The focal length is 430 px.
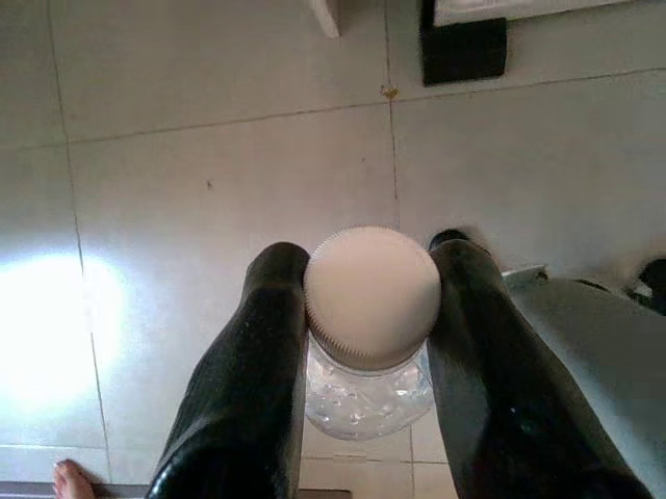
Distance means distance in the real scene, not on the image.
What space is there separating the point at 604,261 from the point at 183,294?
67.1 centimetres

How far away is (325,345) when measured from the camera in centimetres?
8.3

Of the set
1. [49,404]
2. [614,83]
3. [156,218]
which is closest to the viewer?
[614,83]

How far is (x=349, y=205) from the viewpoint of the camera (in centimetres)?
66.2

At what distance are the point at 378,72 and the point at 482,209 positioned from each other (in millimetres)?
257

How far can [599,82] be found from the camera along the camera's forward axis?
58.8 centimetres

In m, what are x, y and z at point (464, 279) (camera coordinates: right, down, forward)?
(0.024, 0.006, 0.081)

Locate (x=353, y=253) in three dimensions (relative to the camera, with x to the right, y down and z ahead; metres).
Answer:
(0.003, 0.001, 0.088)

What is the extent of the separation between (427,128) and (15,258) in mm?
791

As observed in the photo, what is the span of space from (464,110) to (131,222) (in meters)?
0.582

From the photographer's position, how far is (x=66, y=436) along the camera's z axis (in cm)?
83.7

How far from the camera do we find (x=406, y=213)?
650 mm

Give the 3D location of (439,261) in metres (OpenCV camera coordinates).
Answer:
(0.022, 0.003, 0.092)

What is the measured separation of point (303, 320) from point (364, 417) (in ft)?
0.165

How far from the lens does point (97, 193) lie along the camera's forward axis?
0.749 meters

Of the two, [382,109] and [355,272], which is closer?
[355,272]

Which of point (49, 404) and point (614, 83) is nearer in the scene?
point (614, 83)

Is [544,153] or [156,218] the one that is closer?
[544,153]

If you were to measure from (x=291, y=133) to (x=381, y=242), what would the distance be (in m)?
0.606

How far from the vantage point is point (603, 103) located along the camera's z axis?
59.1cm

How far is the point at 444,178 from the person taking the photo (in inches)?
24.99

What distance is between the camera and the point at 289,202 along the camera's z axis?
0.678 meters

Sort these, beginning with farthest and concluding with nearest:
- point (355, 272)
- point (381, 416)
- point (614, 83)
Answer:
point (614, 83), point (381, 416), point (355, 272)
